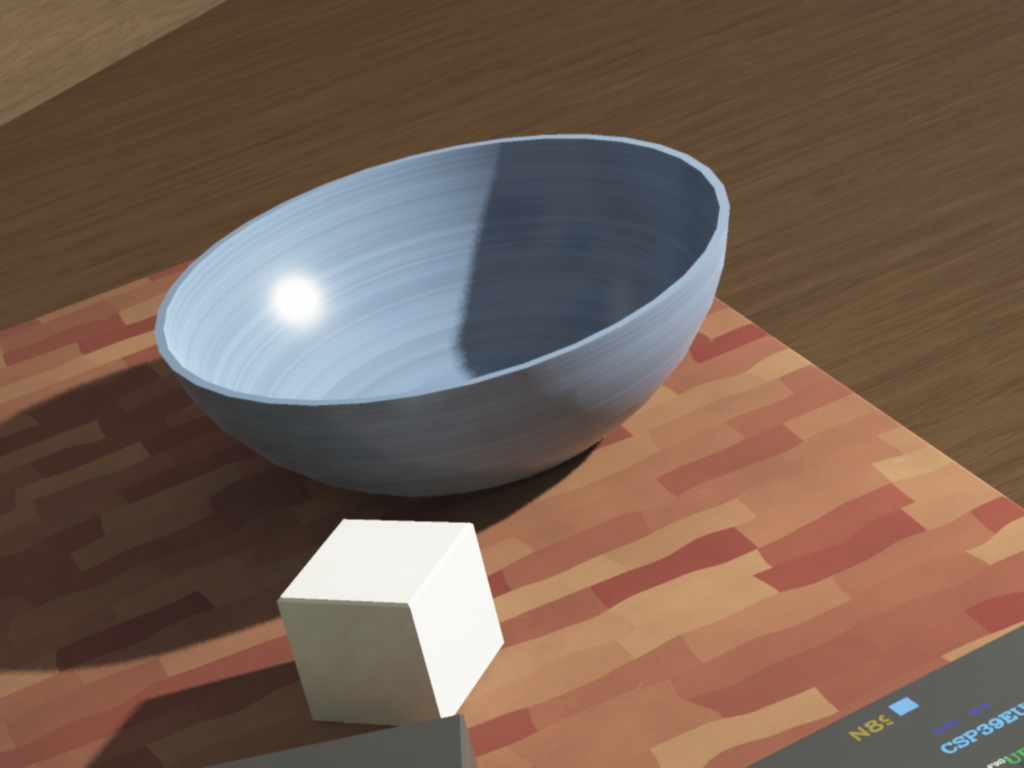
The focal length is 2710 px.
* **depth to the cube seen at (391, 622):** 70.6 cm
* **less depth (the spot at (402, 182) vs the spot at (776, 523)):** The spot at (776, 523)
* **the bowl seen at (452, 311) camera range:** 91.6 cm
